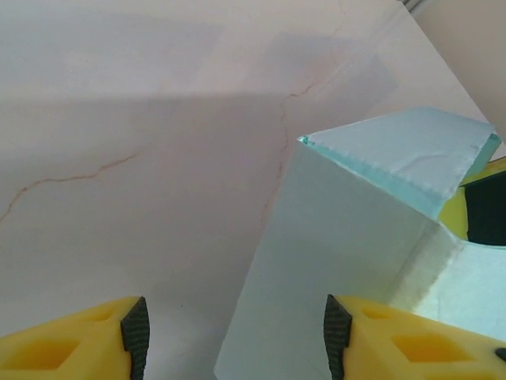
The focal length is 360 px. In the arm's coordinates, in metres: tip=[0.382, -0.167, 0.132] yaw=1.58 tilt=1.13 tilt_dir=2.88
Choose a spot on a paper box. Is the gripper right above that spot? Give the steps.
Paper box: pixel (350, 263)
Where the gripper would land: (125, 370)
Error right in the image ~ 0.025 m
Error up in the image ~ 0.012 m
Image right, in the arm's axes = (cos(yaw), sin(yaw)) = (cos(1.58), sin(1.58)) = (-0.009, 1.000)
Image up, in the arm's axes = (-sin(yaw), cos(yaw)) = (-1.000, -0.009)
Move = error right * image right + error up * image up = 0.025 * (-0.009, 1.000) + 0.012 * (-1.000, -0.009) = (-0.012, 0.025) m
Goal = tip + move = (0.382, -0.167) + (-0.012, 0.025) = (0.370, -0.142) m
Length of the move = sqrt((-0.012)**2 + 0.025**2) = 0.028 m
Lined up (within 0.02 m)? 0.028 >= 0.02, so no
